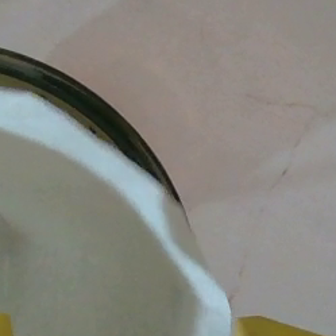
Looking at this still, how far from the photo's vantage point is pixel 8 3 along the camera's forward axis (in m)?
0.254

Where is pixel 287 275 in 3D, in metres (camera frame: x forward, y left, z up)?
(0.286, -0.062, -0.056)

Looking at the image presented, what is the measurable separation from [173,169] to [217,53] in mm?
63

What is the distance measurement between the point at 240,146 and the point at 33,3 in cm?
12.7

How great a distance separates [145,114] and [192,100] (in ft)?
0.081

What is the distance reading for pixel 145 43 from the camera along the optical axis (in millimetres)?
264

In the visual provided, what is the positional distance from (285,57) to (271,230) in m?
0.089

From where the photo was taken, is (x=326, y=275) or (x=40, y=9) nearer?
(x=40, y=9)

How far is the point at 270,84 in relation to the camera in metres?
0.273

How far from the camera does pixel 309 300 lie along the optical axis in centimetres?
28.9

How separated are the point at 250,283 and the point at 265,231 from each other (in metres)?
0.029

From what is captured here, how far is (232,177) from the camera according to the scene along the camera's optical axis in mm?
277

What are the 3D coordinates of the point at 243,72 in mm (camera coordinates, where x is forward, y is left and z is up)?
(271, -38, 48)

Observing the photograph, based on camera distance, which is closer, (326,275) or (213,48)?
(213,48)

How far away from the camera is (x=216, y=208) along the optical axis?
0.912 feet

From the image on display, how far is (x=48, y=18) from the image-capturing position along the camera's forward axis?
0.844 feet

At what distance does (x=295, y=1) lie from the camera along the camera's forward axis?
269 millimetres

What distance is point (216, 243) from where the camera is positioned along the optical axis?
28.0 centimetres

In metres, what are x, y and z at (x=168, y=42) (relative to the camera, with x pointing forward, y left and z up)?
(0.265, 0.000, 0.063)

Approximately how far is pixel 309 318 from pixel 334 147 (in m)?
0.091
